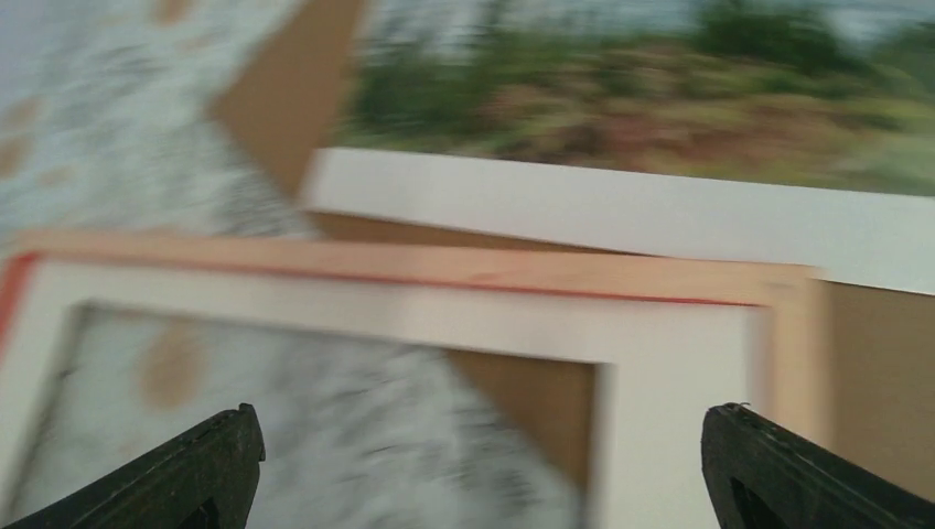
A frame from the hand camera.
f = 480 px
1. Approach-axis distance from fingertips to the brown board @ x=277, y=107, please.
22.1 cm
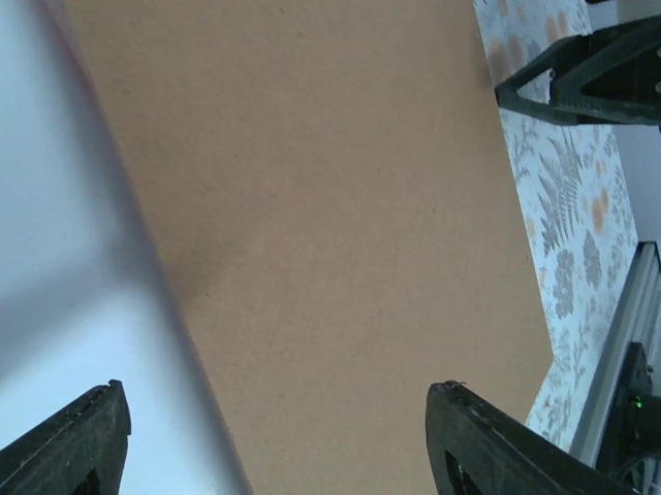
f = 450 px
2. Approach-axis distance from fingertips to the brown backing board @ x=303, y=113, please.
12.5 cm
